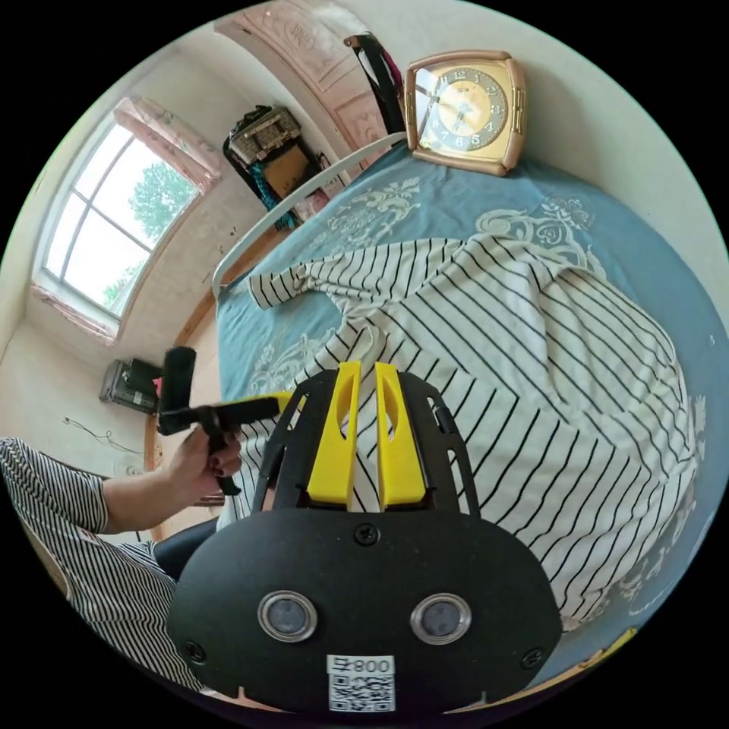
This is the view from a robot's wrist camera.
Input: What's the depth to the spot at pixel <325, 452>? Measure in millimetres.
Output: Close to 71 millimeters.
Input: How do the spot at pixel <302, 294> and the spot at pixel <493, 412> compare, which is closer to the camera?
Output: The spot at pixel <493, 412> is nearer the lens.
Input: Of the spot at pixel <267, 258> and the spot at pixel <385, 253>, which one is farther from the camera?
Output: the spot at pixel <267, 258>
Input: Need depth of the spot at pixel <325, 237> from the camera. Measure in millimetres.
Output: Estimated at 512 millimeters.
